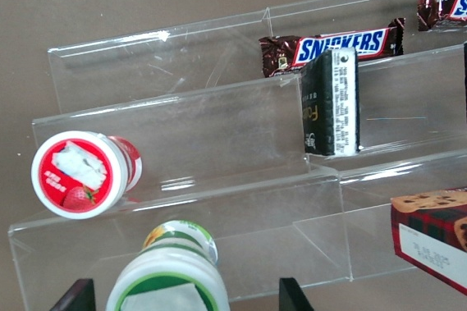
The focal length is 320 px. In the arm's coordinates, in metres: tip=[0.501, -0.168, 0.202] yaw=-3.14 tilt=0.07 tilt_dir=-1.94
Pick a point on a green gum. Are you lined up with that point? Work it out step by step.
Green gum: pixel (167, 308)
Where the gripper would land: (188, 282)
Error right in the picture ≈ -0.007 m
Error up in the picture ≈ -0.002 m
Picture right, in the arm's axes = (cos(yaw), sin(yaw)) = (cos(-3.14), sin(-3.14)) = (-1.000, -0.002)
Picture up, in the arm's axes = (-sin(yaw), cos(yaw)) = (0.002, -1.000)
Move = error right × picture right + error up × picture up = -0.007 × (-1.000, -0.002) + (-0.002) × (0.002, -1.000) = (0.007, 0.002) m
Target = tip + move = (0.501, -0.168) + (0.007, 0.002) = (0.508, -0.166) m
Distance to move = √(0.007² + 0.002²) = 0.007 m
Lined up (within 0.02 m)? 0.007 < 0.02, so yes
